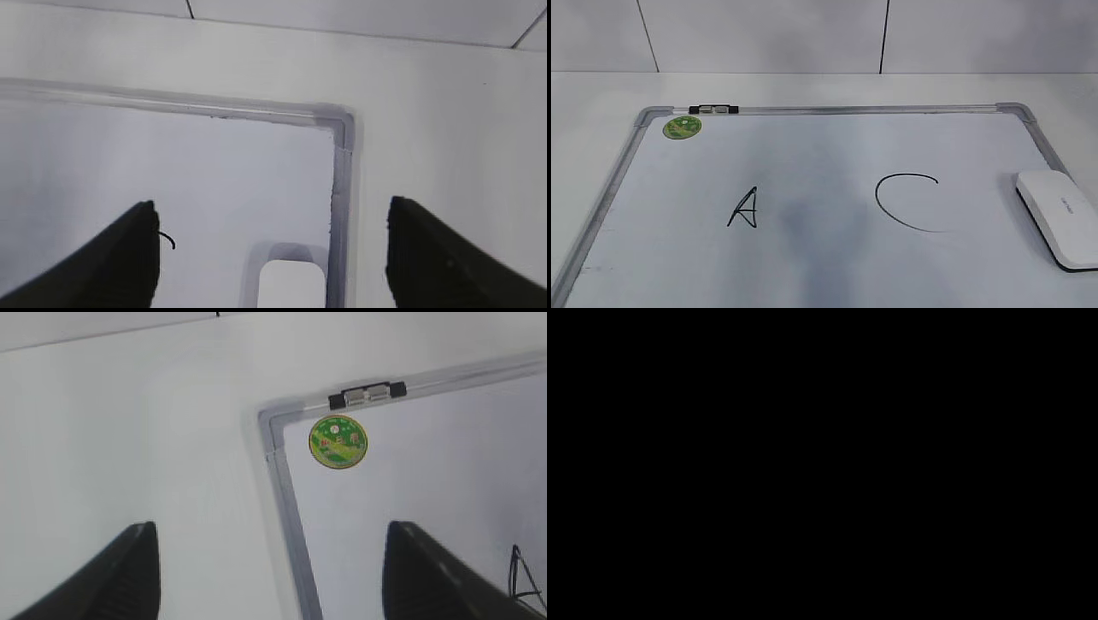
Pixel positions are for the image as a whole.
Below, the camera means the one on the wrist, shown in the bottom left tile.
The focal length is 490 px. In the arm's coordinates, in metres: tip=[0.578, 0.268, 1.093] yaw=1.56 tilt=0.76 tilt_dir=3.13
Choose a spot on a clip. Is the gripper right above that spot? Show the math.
Clip: at (368, 393)
Where the gripper would land: (265, 611)
Gap right in the image ≈ 0.096 m
Gap up in the image ≈ 0.193 m
Image right, in the arm's axes = (cos(yaw), sin(yaw)) = (cos(1.56), sin(1.56)) = (0.011, 1.000)
Image up, in the arm's axes = (-sin(yaw), cos(yaw)) = (-1.000, 0.011)
Move = gap right · image right + gap up · image up = 0.096 · (0.011, 1.000) + 0.193 · (-1.000, 0.011) = (-0.192, 0.098) m
Goal = tip + move = (0.578, 0.268) + (-0.192, 0.098) = (0.386, 0.366) m
Distance to move = √((-0.192)² + 0.098²) = 0.216 m
Lined up (within 0.02 m)? 0.216 ≥ 0.02, so no
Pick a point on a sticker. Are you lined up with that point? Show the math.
Sticker: at (337, 440)
Where the gripper would land: (265, 611)
Gap right in the image ≈ 0.065 m
Gap up in the image ≈ 0.148 m
Image right, in the arm's axes = (cos(yaw), sin(yaw)) = (cos(1.56), sin(1.56)) = (0.011, 1.000)
Image up, in the arm's axes = (-sin(yaw), cos(yaw)) = (-1.000, 0.011)
Move = gap right · image right + gap up · image up = 0.065 · (0.011, 1.000) + 0.148 · (-1.000, 0.011) = (-0.147, 0.067) m
Goal = tip + move = (0.578, 0.268) + (-0.147, 0.067) = (0.431, 0.335) m
Distance to move = √((-0.147)² + 0.067²) = 0.162 m
Lined up (within 0.02 m)? 0.162 ≥ 0.02, so no
